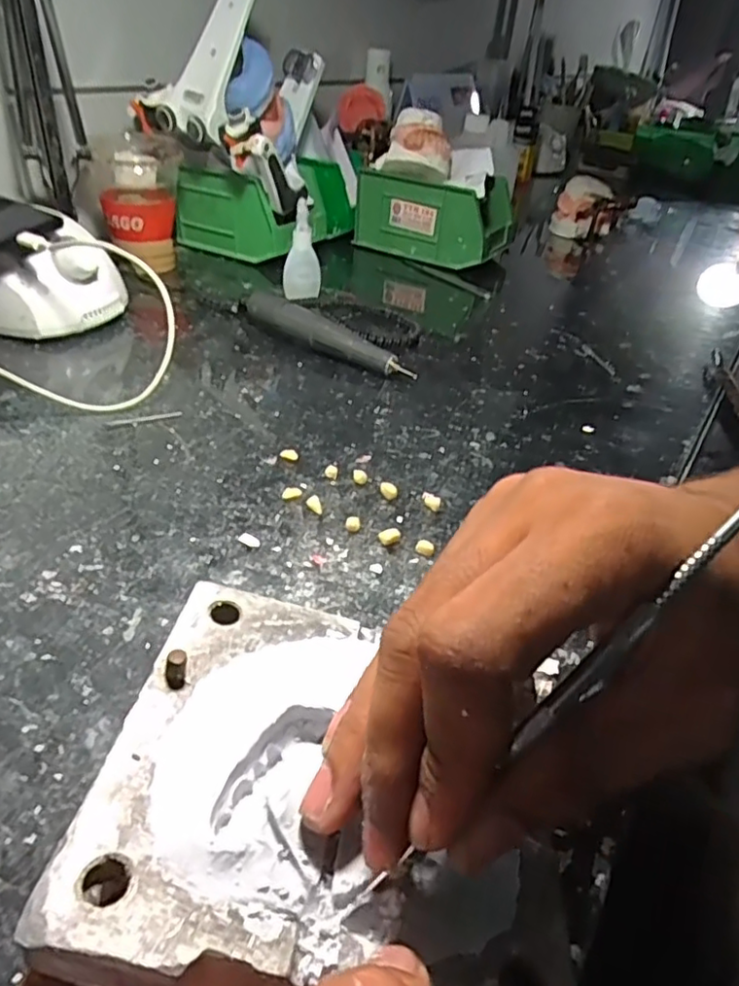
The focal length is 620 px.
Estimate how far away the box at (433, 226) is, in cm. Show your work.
Edge pixels: (355, 213), (512, 224)
Physical size ≈ 18.6 cm
Size in pixels = √((512 - 355)² + (224 - 213)²) = 157 px
Distance from the camera = focal length × physical size / size in pixels = 620 × 18.6 / 157 = 73.5 cm
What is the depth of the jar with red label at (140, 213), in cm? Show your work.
Edge pixels: (164, 137), (157, 274)
Physical size ≈ 13.6 cm
Size in pixels = √((164 - 157)² + (274 - 137)²) = 137 px
Distance from the camera = focal length × physical size / size in pixels = 620 × 13.6 / 137 = 61.5 cm
